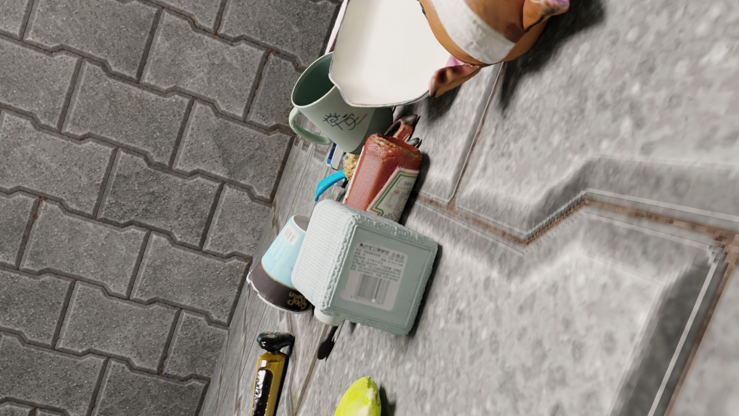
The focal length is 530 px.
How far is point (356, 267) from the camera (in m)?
0.401
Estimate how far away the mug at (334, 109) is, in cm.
64.4
